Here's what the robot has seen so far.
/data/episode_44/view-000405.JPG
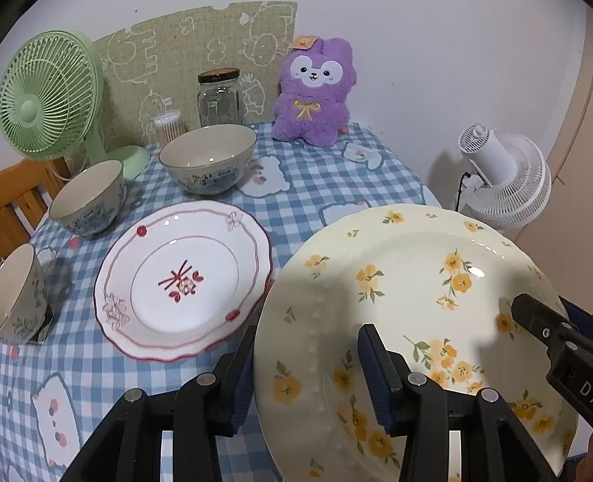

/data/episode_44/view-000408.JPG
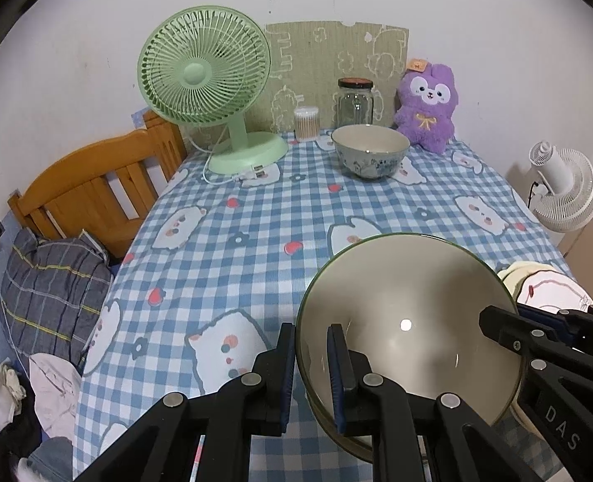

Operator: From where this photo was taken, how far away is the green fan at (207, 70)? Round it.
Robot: 11 in.
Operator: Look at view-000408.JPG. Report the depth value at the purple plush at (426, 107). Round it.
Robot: 17 in.
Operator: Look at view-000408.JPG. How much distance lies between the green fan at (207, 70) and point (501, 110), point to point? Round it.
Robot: 29 in.
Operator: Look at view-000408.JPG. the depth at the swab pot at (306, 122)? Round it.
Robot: 20 in.
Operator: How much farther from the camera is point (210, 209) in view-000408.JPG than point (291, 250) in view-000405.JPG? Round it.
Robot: 5 in.
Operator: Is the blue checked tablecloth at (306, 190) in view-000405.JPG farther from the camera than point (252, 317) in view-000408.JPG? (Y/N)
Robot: Y.
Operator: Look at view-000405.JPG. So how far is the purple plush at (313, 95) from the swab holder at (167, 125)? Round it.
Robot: 10 in.
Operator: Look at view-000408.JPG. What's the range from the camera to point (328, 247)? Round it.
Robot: 12 in.
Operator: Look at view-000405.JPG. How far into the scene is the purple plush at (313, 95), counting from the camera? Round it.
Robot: 15 in.
